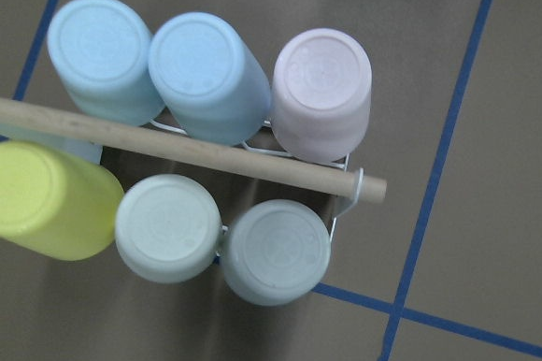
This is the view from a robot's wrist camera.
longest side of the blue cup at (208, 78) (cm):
9
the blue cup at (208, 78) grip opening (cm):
6
